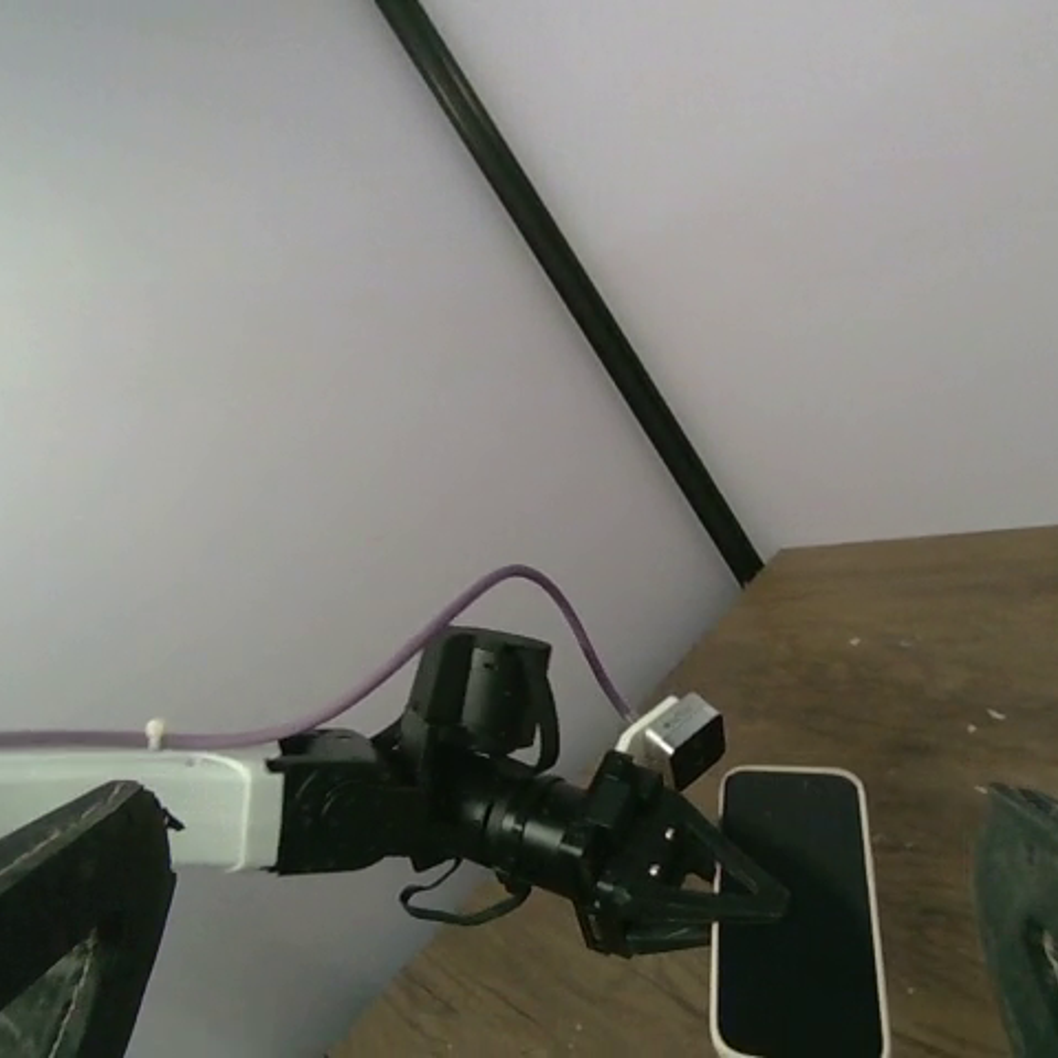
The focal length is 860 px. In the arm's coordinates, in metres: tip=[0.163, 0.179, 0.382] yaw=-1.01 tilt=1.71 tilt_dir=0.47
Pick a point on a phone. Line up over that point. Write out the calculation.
Phone: at (796, 981)
Spot straight below the gripper: below the image
Error right in the image ≈ -0.044 m
Error up in the image ≈ 0.235 m
Image right, in the arm's axes = (cos(yaw), sin(yaw)) = (cos(-1.01), sin(-1.01)) = (0.532, -0.847)
Image up, in the arm's axes = (-sin(yaw), cos(yaw)) = (0.847, 0.532)
Move = error right * image right + error up * image up = -0.044 * (0.532, -0.847) + 0.235 * (0.847, 0.532) = (0.176, 0.162) m
Target = tip + move = (0.163, 0.179) + (0.176, 0.162) = (0.339, 0.341) m
Length of the move = sqrt(0.176^2 + 0.162^2) = 0.239 m
Lined up before moving (within 0.02 m)? 0.239 >= 0.02, so no
